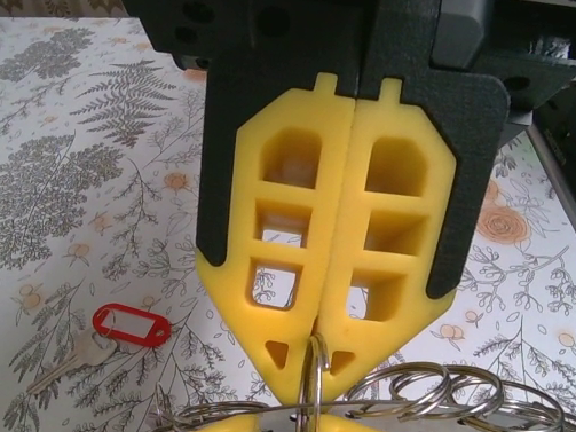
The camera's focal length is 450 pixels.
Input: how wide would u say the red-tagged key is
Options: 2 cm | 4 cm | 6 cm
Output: 2 cm
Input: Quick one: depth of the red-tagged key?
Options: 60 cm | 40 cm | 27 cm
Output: 27 cm
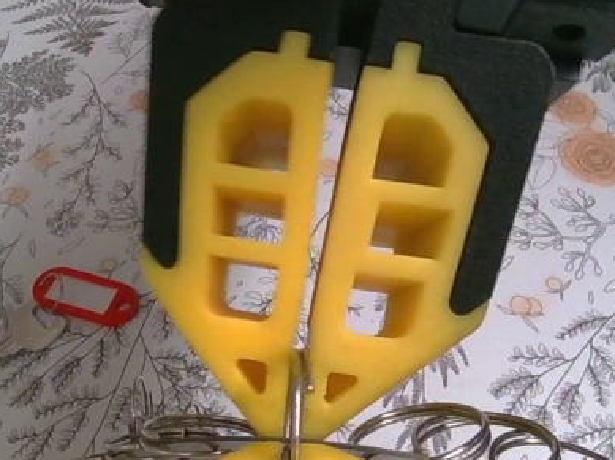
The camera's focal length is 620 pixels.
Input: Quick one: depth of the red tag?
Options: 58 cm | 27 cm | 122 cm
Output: 27 cm
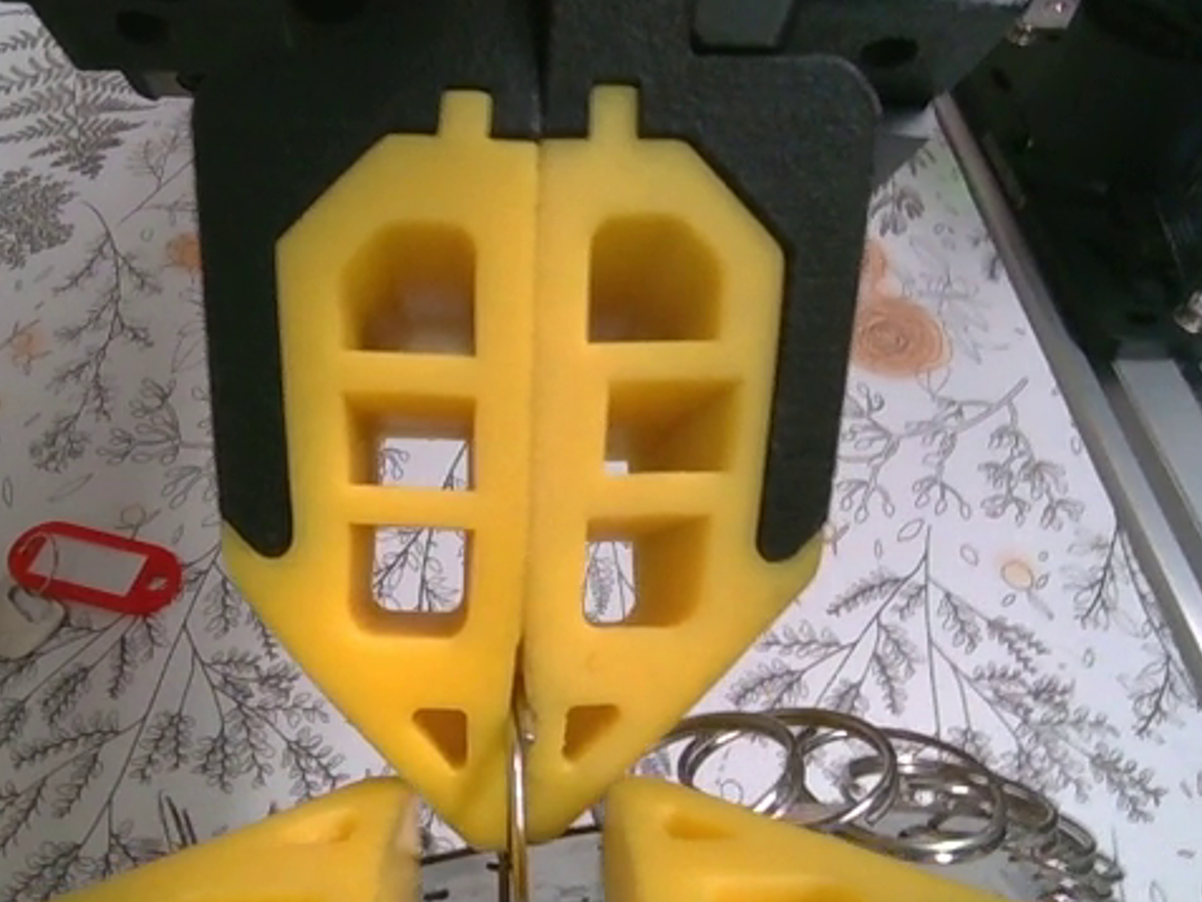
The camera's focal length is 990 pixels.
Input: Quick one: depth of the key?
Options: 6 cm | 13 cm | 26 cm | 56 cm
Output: 26 cm
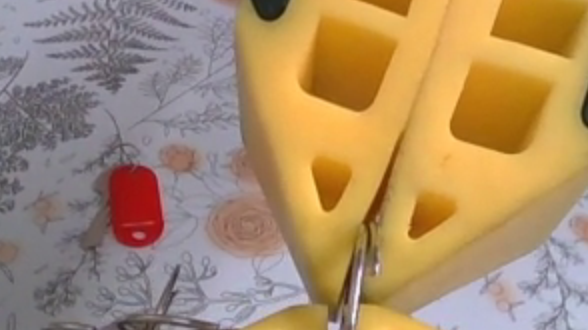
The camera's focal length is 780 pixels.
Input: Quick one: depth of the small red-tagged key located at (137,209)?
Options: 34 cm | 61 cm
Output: 34 cm
